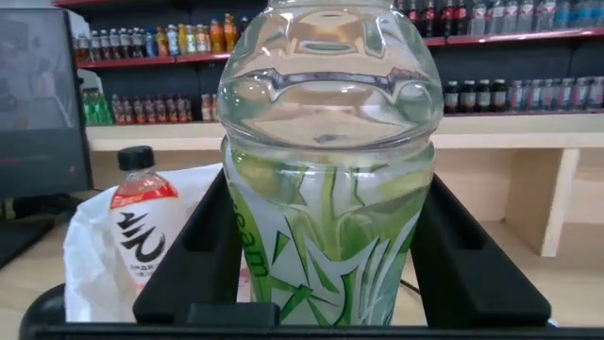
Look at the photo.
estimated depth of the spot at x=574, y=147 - 0.393 metres
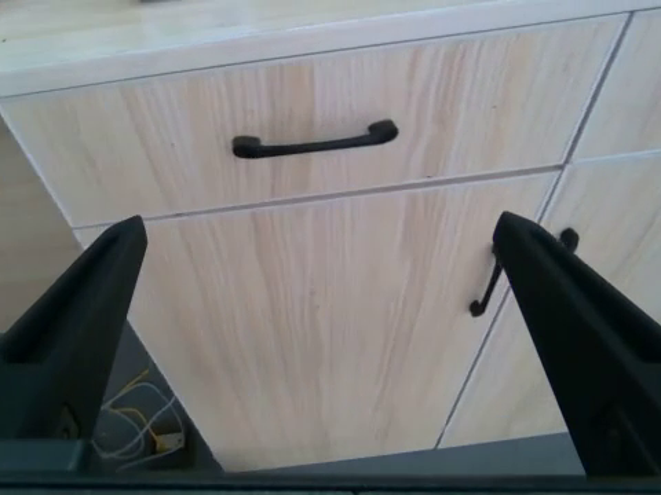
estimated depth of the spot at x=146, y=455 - 1.097 metres
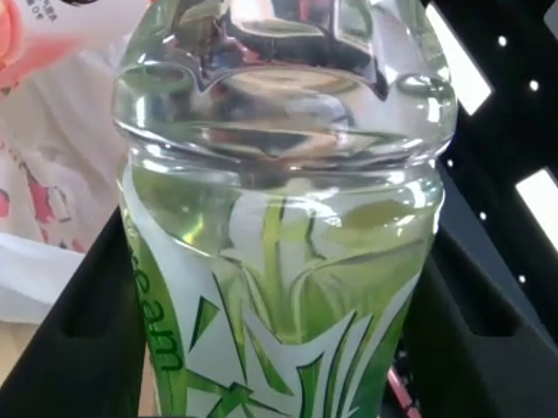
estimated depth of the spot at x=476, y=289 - 0.095 metres
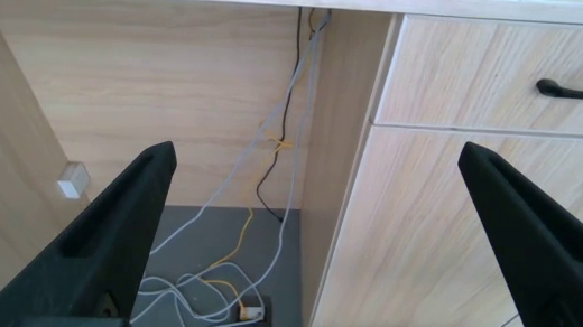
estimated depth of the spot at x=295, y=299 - 1.169 metres
